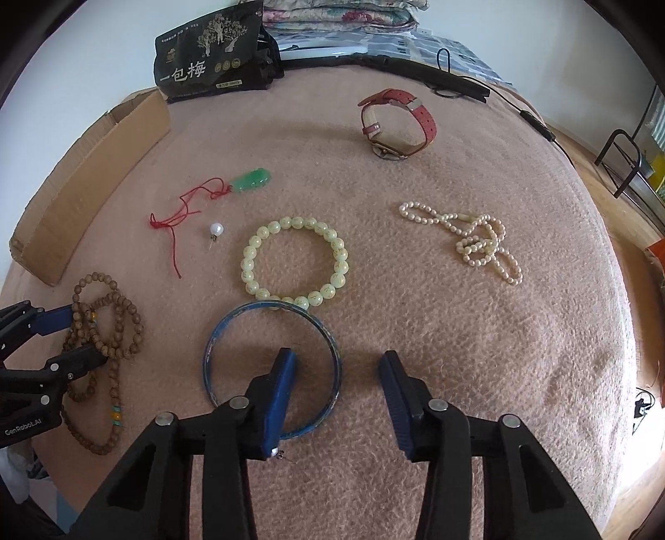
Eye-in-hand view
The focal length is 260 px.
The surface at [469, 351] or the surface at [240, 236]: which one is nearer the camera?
The surface at [469, 351].

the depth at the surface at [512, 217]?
~0.156 m.

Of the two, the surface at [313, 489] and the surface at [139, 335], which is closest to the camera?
The surface at [313, 489].

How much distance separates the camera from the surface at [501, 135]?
~0.212 m.

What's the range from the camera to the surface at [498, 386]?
~0.109 m.

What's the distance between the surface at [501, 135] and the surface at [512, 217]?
~0.151 m.

